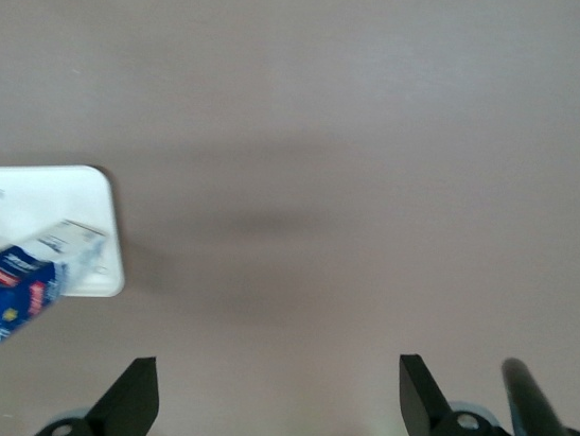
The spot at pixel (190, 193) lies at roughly 64.2 centimeters from the camera.
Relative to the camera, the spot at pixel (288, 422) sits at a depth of 73.8 centimeters.
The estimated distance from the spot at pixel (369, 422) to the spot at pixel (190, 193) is 50.0 centimeters.
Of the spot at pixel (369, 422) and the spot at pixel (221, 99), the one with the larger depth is the spot at pixel (369, 422).
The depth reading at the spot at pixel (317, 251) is 64.0 centimeters.
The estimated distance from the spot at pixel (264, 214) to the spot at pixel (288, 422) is 38.8 centimeters.
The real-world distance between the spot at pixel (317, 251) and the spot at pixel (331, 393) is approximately 26.0 centimeters.
